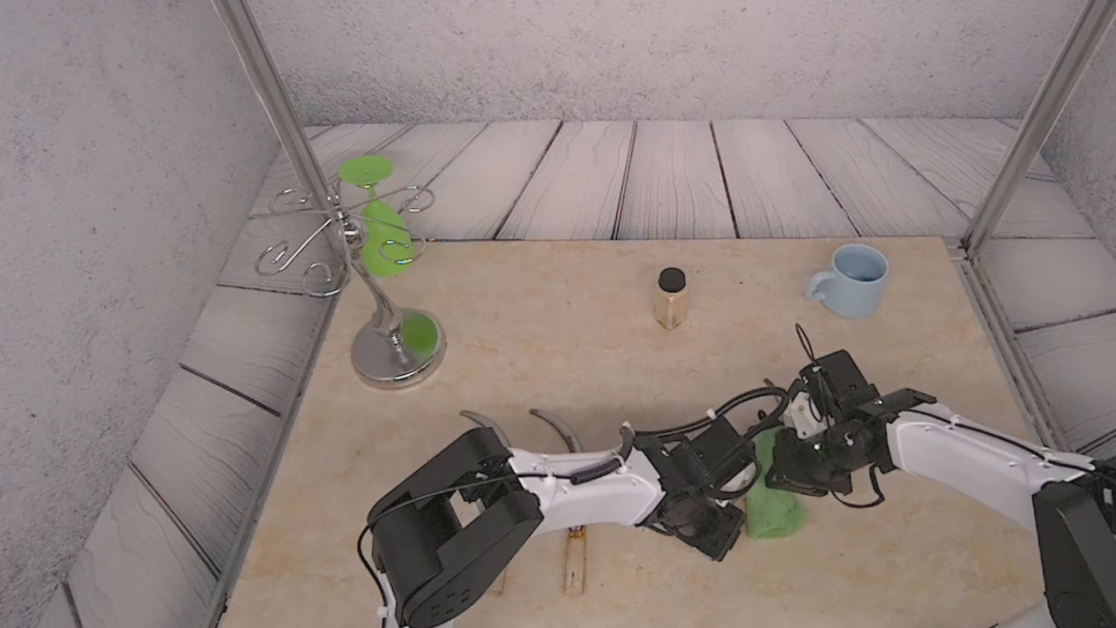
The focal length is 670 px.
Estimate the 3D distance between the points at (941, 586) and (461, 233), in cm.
96.2
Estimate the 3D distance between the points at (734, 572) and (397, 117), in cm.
84.7
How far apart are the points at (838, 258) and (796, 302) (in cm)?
10.1
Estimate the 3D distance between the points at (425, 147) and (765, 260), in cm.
62.7
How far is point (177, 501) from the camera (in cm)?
80.9
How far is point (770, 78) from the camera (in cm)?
102.8
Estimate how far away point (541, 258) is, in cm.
123.0
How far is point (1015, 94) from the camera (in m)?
1.042
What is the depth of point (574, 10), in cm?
94.4
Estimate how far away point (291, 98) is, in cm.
103.7
